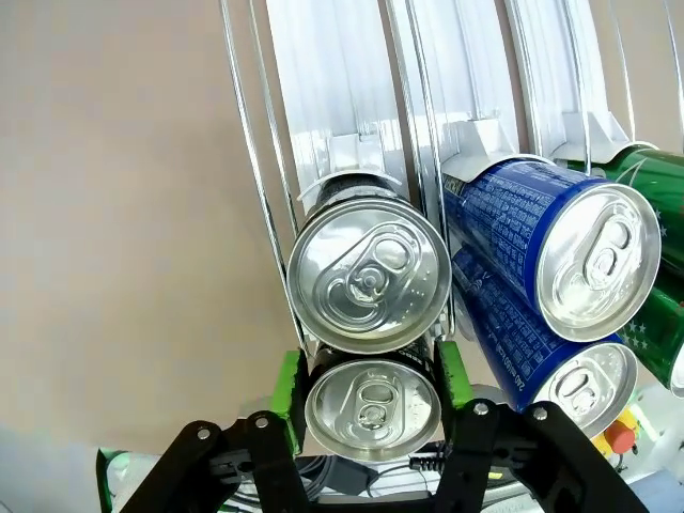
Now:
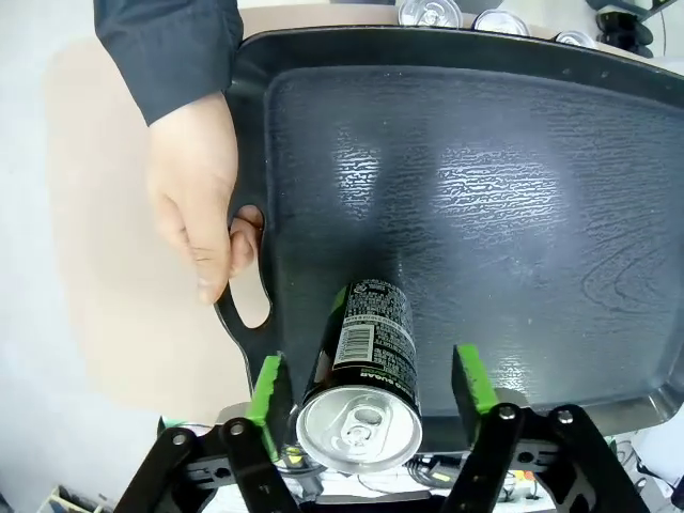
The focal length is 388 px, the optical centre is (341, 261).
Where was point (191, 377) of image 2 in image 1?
[61, 378]
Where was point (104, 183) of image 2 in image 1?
out of view
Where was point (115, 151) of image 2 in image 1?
out of view
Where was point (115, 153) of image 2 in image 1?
out of view
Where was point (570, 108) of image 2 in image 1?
out of view
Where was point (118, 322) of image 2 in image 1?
out of view
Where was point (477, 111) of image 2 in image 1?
out of view
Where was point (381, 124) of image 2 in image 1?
out of view
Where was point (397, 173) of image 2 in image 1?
out of view
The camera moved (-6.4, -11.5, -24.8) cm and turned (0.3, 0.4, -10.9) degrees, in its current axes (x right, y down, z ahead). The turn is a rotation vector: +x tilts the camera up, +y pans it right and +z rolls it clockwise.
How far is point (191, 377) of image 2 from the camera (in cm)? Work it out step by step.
In image 1: (61, 378)
Lens distortion: too large to triangulate
Depth by eye ~ 54.1 cm
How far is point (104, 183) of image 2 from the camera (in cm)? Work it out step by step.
In image 1: out of view, so can't triangulate
Depth by eye ~ 45.2 cm
